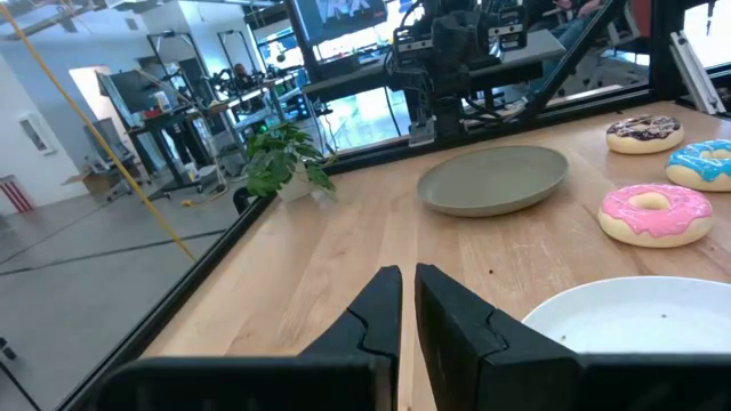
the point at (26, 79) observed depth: 156in
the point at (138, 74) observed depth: 141in
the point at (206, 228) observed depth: 111in
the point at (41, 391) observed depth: 65in
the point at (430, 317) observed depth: 3in
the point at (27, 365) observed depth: 73in
